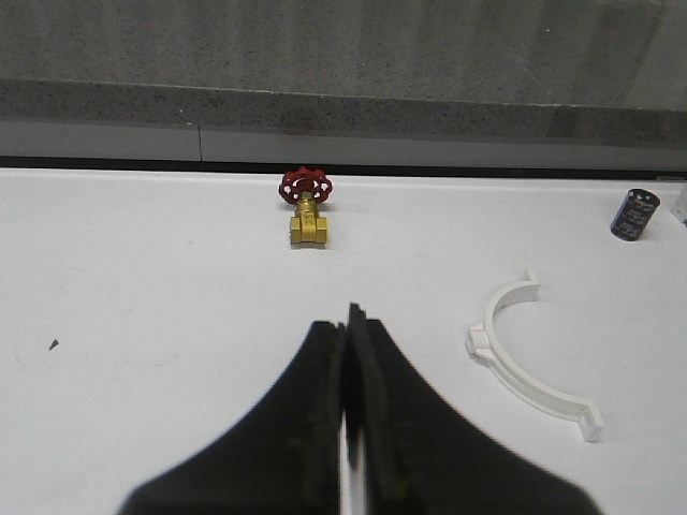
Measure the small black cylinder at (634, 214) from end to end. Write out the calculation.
Physical size ≈ 5.1 cm
Endpoints: (622, 238), (647, 191)
Size in pixels = √((647 - 622)² + (238 - 191)²) = 53 px
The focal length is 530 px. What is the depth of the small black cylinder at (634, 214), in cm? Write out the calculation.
Distance = focal length · physical size / size in pixels = 530 · 5.1 / 53 = 51.0 cm
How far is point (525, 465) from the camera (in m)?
0.065
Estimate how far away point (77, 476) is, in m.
0.310
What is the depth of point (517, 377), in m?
0.379
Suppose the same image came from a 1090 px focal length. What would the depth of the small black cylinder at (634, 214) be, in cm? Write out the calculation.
Distance = focal length · physical size / size in pixels = 1090 · 5.1 / 53 = 104.9 cm
